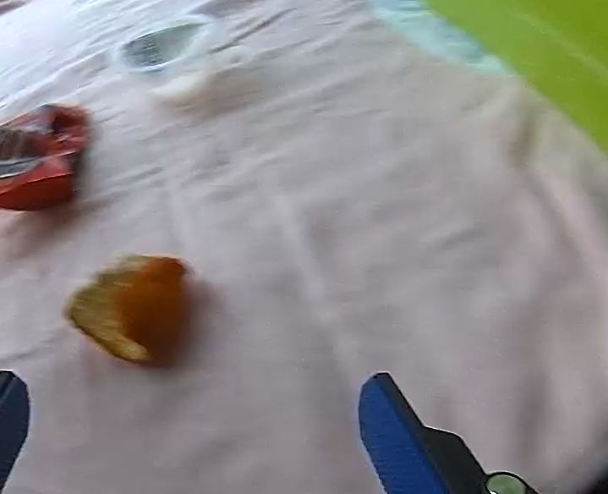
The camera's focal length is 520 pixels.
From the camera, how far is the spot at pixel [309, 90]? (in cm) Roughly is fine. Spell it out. Twenty-nine centimetres.
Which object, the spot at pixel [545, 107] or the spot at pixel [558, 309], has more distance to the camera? The spot at pixel [545, 107].
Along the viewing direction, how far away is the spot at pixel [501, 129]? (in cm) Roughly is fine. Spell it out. Twenty-five centimetres.
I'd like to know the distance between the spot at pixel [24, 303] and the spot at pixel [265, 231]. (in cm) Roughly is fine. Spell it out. Twelve centimetres.
